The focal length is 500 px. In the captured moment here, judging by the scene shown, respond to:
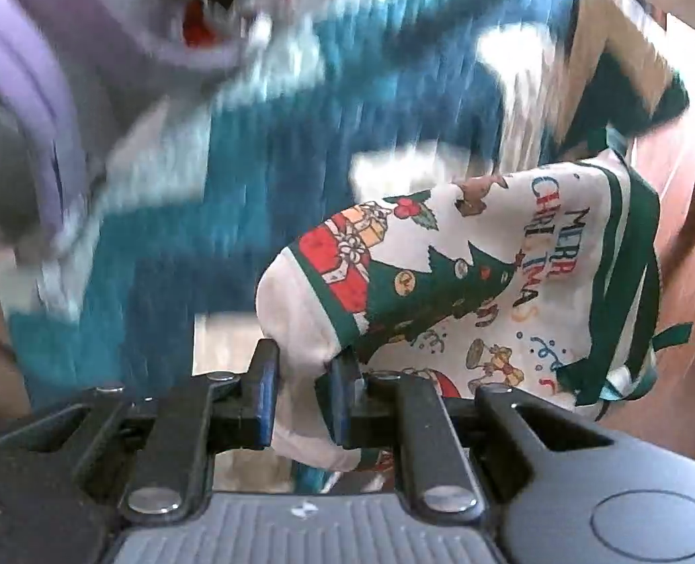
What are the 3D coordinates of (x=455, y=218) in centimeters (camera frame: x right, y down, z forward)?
(3.4, -1.9, 15.5)

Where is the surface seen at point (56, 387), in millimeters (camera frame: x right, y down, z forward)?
(-224, 89, 341)

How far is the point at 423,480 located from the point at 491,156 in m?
0.321

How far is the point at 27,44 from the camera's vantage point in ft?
1.028

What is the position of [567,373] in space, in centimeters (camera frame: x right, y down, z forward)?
(9.1, 3.9, 19.1)

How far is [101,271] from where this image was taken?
395 mm

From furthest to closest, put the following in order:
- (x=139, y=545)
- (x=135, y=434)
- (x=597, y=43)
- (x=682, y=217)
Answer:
(x=682, y=217), (x=597, y=43), (x=135, y=434), (x=139, y=545)

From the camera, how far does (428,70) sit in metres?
0.354

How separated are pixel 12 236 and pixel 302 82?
33.8 cm

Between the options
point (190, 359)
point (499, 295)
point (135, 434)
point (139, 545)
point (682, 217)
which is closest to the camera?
point (139, 545)

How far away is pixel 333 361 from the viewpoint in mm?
132

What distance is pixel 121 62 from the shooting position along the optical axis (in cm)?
38.6

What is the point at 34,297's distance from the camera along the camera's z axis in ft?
1.371

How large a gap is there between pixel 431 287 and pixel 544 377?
79mm

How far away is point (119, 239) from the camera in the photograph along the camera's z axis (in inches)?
16.07

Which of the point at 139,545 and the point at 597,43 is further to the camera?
the point at 597,43

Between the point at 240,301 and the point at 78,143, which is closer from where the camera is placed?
the point at 240,301

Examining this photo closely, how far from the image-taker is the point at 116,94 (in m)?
0.416

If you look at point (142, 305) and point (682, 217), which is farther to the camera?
point (682, 217)

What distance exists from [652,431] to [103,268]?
0.597 m

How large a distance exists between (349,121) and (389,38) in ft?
0.345

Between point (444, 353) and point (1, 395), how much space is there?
78.2 cm

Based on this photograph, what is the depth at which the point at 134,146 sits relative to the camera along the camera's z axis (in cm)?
48.8
